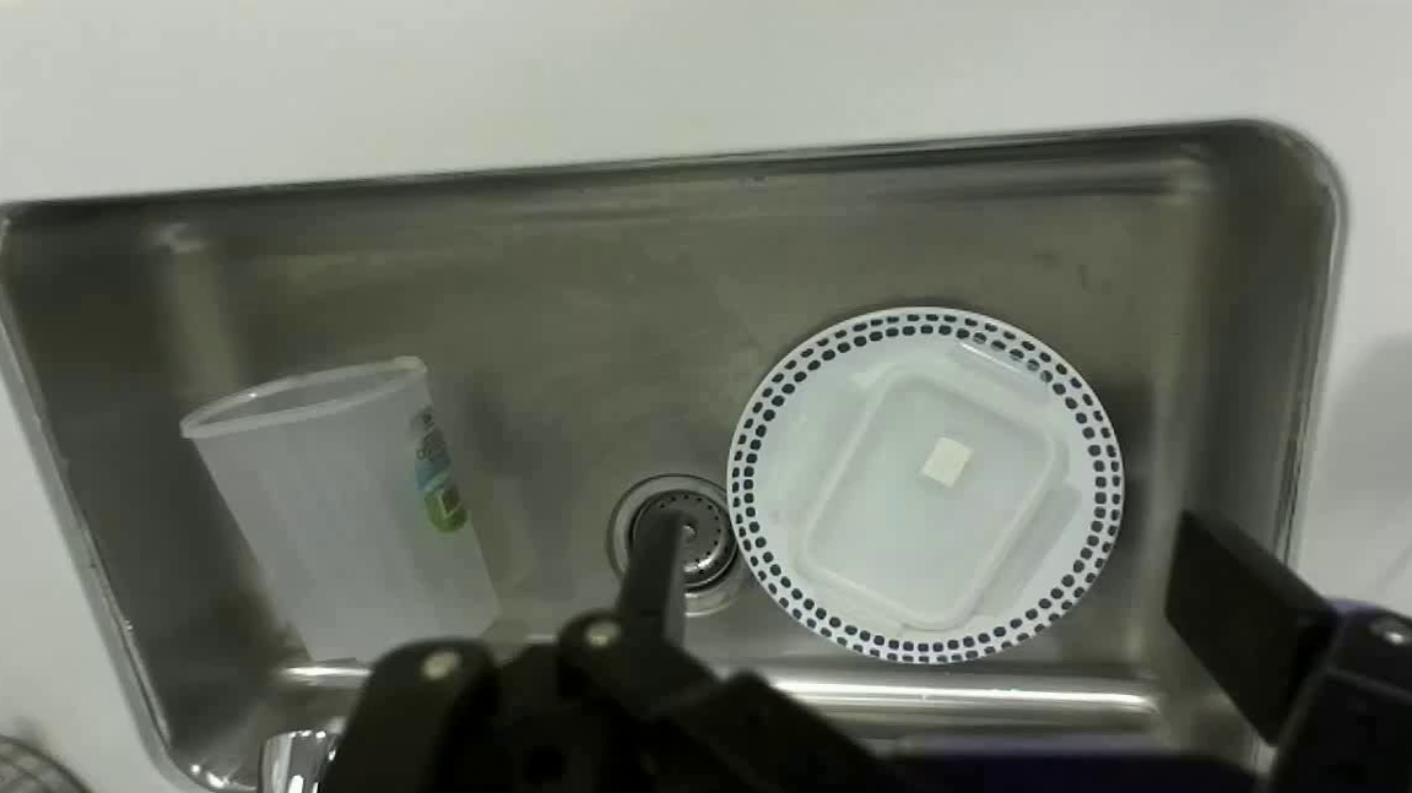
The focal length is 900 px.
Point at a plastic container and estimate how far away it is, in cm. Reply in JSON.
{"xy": [351, 528], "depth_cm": 62.9}
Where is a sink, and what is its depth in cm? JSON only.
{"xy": [515, 294], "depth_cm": 62.3}
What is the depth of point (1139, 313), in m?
0.561
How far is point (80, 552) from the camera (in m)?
0.614
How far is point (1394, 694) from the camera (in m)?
0.097
